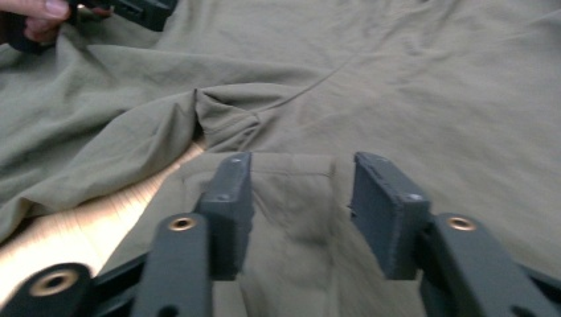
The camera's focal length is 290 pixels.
depth from camera for the surface at x=103, y=182
Answer: 16.1 centimetres from the camera.
What's the distance to the surface at x=435, y=173 from the camera position?
Answer: 13.4 centimetres.
Checking: how far is the surface at x=552, y=118 from my camera right now?
Answer: 13.4 centimetres or so.
Let me know whether the surface at x=147, y=181 is farther from the camera than 35 centimetres. Reply YES or NO.
Answer: NO.
Estimate how far from the lens the surface at x=237, y=90 is.
Answer: The depth is 17.7 centimetres.
